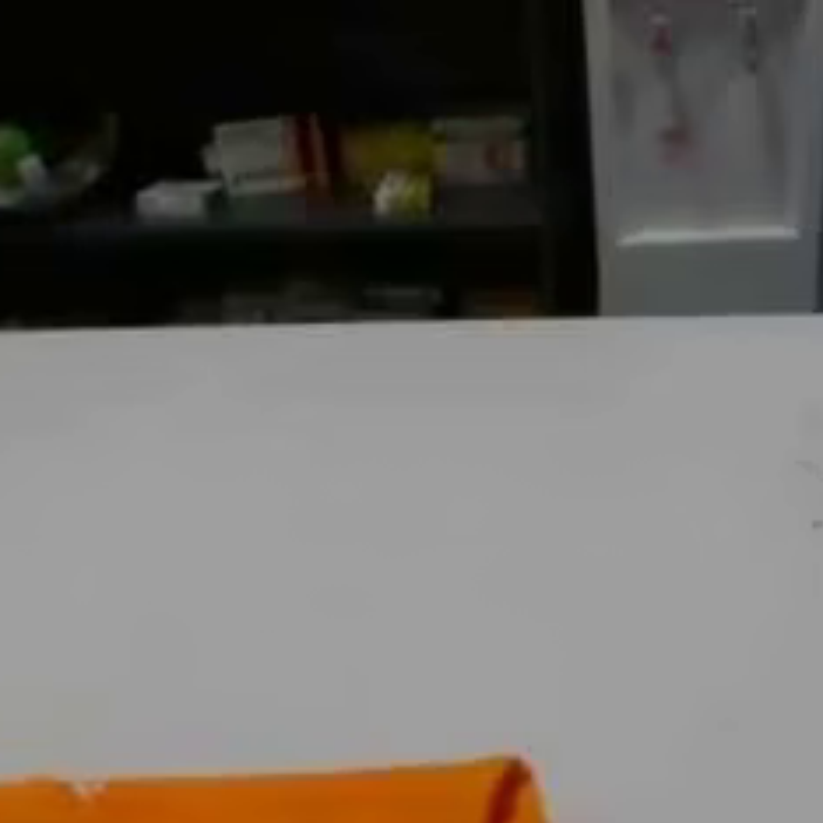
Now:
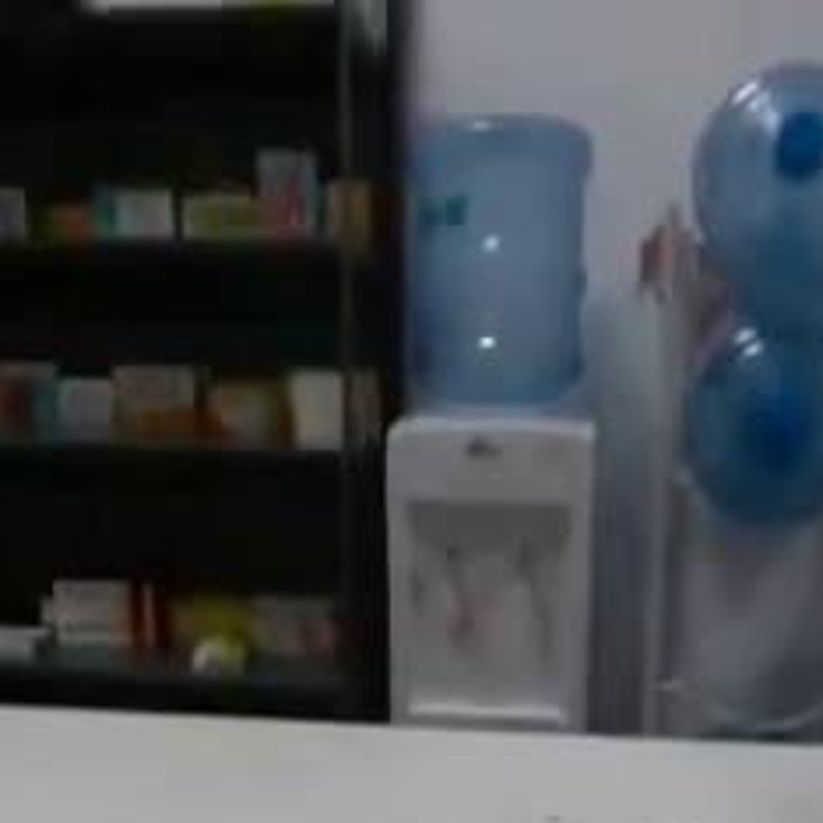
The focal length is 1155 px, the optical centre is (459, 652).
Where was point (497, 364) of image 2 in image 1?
out of view
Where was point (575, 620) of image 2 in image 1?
[811, 115]
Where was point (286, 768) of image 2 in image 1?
[544, 384]
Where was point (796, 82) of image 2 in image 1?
out of view
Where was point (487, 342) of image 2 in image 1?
out of view
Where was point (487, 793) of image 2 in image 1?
[786, 403]
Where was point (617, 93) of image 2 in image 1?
out of view
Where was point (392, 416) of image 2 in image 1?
out of view
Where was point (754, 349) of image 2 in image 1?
out of view
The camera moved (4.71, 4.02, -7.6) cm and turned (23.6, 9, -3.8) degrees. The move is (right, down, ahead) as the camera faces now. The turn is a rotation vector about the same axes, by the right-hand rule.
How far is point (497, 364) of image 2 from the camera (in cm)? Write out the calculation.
Same point in image 1: out of view, so can't triangulate
Estimated depth ~ 169.1 cm
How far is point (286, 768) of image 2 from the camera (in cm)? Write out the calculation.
Same point in image 1: (544, 384)
Lens distortion: small
With the camera's turn undone = (544, 384) rotated by (-23.6, -9, 3.8) degrees = (361, 868)
Parallax in y = 868 - 768 = 100 px
Pixels from centre = 868 - 652 = 216 px
Depth = (focal length * move down - pixels from centre * move ahead) / parallax = (1155 * 4.02 - 216 * (-7.6)) / 100 = (4643.1 - (-1641.6)) / 100 = 6284.7 / 100 = 62.8 cm
